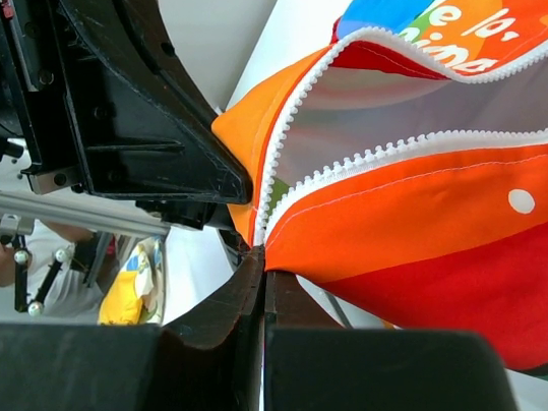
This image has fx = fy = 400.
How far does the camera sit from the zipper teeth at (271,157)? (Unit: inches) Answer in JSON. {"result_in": 5.8}
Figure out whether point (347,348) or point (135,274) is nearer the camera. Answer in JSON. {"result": "point (347,348)"}
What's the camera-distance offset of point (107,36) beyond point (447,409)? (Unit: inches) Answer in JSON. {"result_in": 5.3}
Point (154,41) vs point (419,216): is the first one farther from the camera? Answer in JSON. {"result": true}
